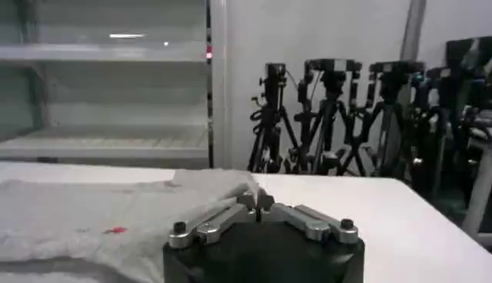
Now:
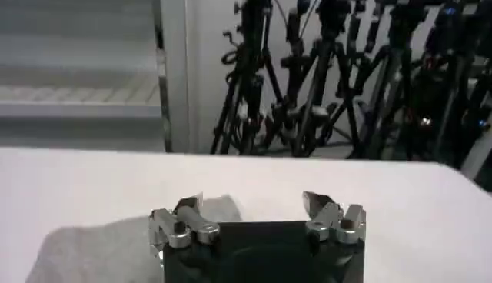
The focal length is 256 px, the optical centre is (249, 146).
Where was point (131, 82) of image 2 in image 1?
[183, 135]
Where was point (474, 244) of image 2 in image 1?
[390, 213]
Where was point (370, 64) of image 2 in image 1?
[370, 117]
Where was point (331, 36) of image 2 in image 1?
[333, 97]
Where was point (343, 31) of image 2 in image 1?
[342, 93]
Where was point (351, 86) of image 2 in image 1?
[356, 134]
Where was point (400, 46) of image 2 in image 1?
[390, 102]
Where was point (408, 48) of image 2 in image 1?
[397, 103]
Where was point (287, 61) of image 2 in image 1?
[299, 116]
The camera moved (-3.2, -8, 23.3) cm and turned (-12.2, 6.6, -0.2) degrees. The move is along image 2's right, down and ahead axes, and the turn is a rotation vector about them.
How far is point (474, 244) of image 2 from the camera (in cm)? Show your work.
Same point in image 1: (390, 213)
Lens distortion: small
With the camera's turn undone = (390, 213) rotated by (12.2, -6.6, 0.2) degrees = (350, 155)
Parallax in x = 350 − 474 = -124 px
Pixels from centre = 350 − 249 = 101 px
Depth = (focal length × move right − pixels from centre × move ahead) / parallax = (256 × (-3.2) − 101 × 23.3) / (-124) = (-819.2 − 2353.3) / (-124) = -3172.5 / (-124) = 25.6 cm
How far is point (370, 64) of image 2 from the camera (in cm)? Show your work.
Same point in image 1: (370, 117)
Lens distortion: small
With the camera's turn undone = (370, 117) rotated by (12.2, -6.6, 0.2) degrees = (340, 63)
Parallax in x = 340 − 370 = -30 px
Pixels from centre = 340 − 249 = 91 px
Depth = (focal length × move right − pixels from centre × move ahead) / parallax = (256 × (-3.2) − 91 × 23.3) / (-30) = (-819.2 − 2120.3) / (-30) = -2939.5 / (-30) = 98.0 cm
